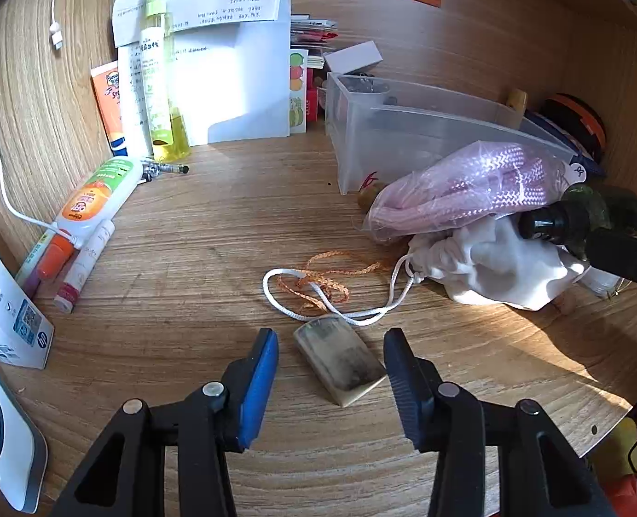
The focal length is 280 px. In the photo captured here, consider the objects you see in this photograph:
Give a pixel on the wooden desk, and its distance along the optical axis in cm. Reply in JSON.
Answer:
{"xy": [194, 266], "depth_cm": 16.6}

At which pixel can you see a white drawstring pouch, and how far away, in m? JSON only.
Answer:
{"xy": [493, 266], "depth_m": 0.107}

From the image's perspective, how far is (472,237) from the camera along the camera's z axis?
4.22 inches

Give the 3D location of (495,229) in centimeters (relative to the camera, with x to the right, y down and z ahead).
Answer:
(7.5, -1.3, 10.3)

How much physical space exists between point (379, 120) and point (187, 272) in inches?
6.44

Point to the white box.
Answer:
[5,317]

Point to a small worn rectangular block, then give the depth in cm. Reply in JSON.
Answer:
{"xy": [339, 365], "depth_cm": 11.2}

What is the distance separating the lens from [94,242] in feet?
0.54

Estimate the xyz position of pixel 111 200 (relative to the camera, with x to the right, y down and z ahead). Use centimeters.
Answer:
(-18.0, -5.1, 19.5)

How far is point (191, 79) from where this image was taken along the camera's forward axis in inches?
9.89

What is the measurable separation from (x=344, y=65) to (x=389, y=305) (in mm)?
319

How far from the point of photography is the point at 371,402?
110mm

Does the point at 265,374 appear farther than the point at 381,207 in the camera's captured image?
No

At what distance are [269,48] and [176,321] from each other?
28.0 centimetres

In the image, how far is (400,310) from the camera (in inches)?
5.73

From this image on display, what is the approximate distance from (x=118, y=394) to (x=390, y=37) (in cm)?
51.3

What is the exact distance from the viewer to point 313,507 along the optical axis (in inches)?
3.00

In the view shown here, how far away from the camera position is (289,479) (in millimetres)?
85

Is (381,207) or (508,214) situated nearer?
(508,214)

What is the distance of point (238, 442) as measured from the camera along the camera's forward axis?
60mm
